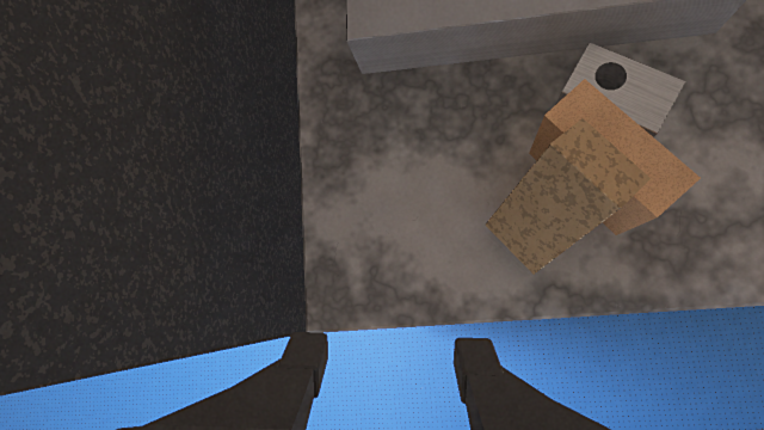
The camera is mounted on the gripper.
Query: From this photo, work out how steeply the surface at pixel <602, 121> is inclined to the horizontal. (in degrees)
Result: roughly 0°
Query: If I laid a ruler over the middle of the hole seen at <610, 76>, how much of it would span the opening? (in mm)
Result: roughly 19 mm
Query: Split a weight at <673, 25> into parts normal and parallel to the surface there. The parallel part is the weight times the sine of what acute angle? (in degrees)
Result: roughly 90°
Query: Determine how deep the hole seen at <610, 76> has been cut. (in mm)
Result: roughly 24 mm
